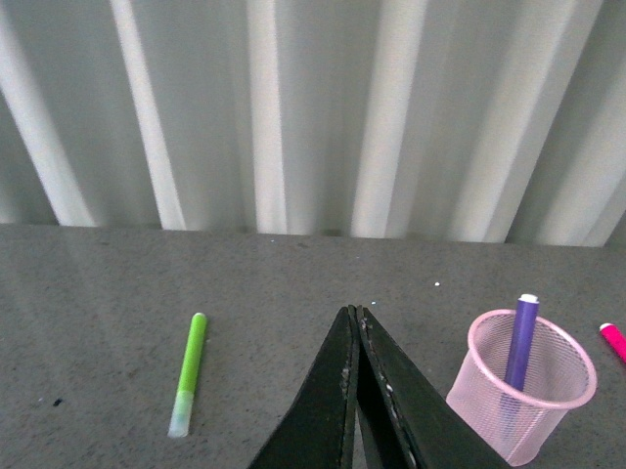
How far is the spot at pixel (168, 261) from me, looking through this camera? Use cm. 53.1 cm
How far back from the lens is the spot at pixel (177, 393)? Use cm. 35.5 cm
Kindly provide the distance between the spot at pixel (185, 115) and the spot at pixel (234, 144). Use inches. 3.3 in
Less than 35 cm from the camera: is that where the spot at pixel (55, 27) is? nope
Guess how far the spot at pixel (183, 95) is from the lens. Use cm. 48.2 cm
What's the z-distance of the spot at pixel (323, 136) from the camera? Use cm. 51.9 cm
